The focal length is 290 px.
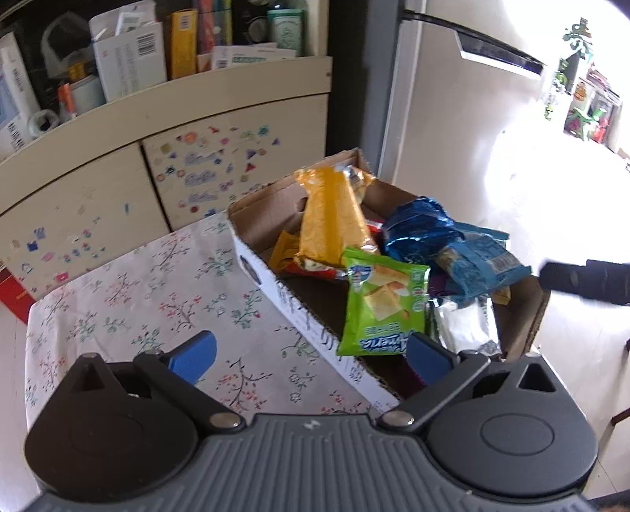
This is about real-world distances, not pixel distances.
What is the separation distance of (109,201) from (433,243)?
1.212 feet

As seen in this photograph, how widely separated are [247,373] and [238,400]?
28 mm

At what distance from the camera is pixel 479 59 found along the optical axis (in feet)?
1.061

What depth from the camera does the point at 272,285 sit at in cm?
26.7

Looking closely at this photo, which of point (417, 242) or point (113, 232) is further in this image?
point (113, 232)

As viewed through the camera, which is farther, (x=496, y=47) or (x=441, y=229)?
(x=496, y=47)

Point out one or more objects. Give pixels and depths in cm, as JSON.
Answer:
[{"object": "cardboard box", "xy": [299, 315], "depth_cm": 24.8}]

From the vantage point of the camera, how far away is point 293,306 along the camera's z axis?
25.0cm

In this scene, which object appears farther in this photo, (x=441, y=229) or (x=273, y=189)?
(x=273, y=189)

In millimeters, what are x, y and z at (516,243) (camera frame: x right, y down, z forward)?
(693, -70, 816)

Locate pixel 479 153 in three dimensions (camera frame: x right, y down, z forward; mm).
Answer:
(357, -236, 518)

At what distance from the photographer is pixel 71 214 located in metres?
0.274

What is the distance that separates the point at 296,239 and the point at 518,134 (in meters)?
0.694

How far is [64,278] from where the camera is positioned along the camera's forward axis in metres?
0.317

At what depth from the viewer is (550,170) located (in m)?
1.248

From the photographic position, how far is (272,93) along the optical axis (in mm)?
335

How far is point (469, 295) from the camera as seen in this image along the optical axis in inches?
7.88

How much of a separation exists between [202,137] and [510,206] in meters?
1.118
